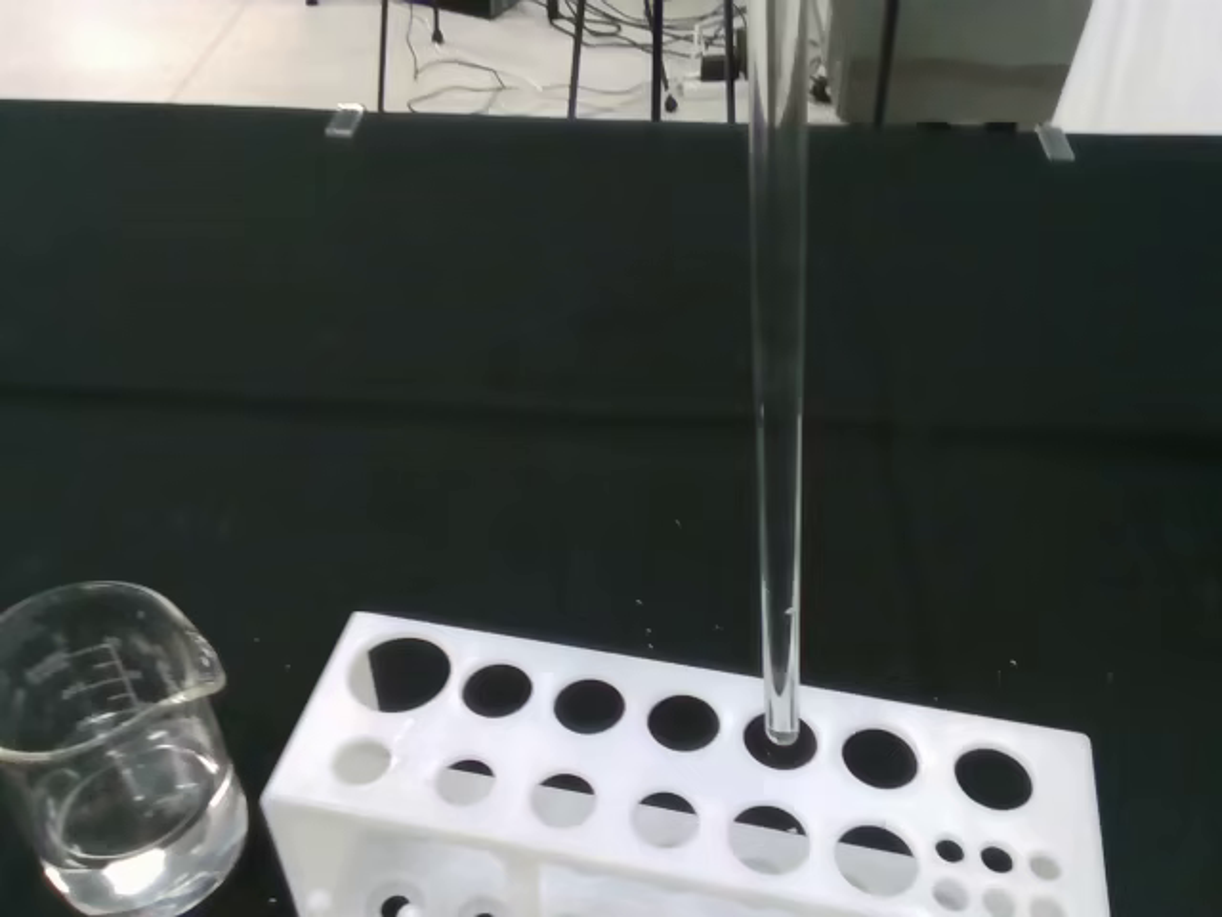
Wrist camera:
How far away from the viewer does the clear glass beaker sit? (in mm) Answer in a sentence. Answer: The depth of the clear glass beaker is 347 millimetres.
